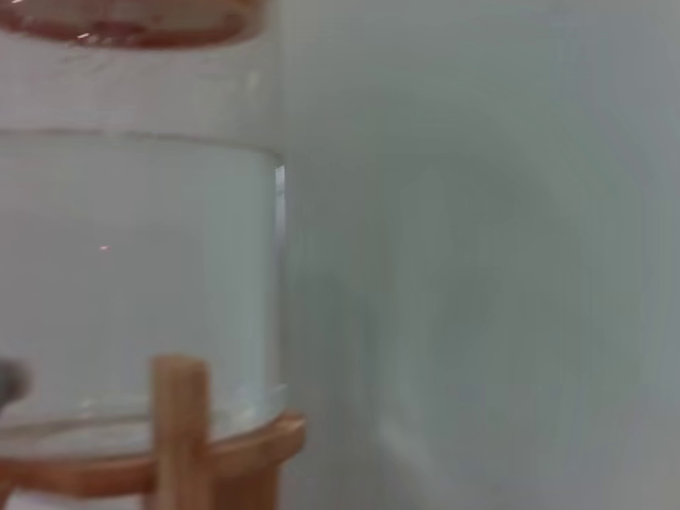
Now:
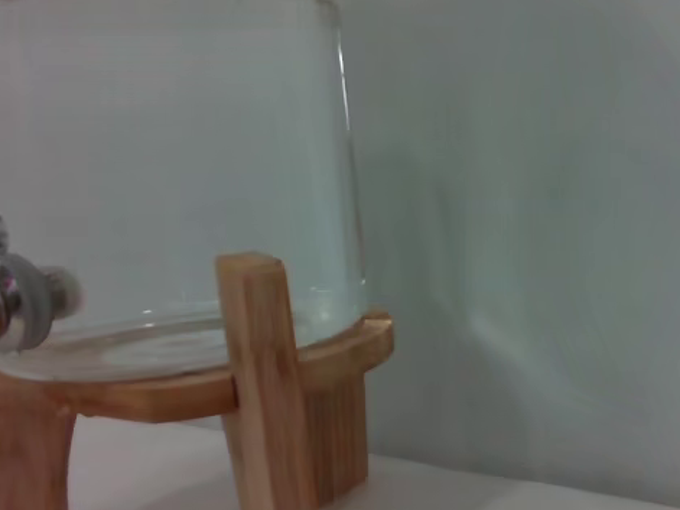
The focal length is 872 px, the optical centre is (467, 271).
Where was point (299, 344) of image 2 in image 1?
[216, 436]
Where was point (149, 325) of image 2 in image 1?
[87, 416]
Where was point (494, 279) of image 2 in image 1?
[404, 392]
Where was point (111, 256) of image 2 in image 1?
[62, 352]
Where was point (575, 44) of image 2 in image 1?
[481, 197]
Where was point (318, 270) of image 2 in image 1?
[240, 374]
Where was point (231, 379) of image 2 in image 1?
[153, 464]
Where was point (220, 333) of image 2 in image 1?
[148, 424]
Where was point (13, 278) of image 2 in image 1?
out of view
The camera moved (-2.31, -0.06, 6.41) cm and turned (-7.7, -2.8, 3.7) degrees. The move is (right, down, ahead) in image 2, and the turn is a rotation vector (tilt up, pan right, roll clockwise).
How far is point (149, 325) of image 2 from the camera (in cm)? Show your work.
Same point in image 1: (87, 416)
Lens distortion: small
Without the rotation = (87, 416) rotated by (7.7, 2.8, -3.7) degrees = (148, 318)
Disparity in y = 318 - 325 = -7 px, too small to triangulate
Depth by eye ~ 30.8 cm
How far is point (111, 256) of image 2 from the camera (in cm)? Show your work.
Same point in image 1: (62, 352)
Lens distortion: small
Without the rotation = (62, 352) rotated by (7.7, 2.8, -3.7) degrees = (117, 258)
Disparity in x = 117 - 111 = 6 px, too small to triangulate
Depth by eye ~ 30.6 cm
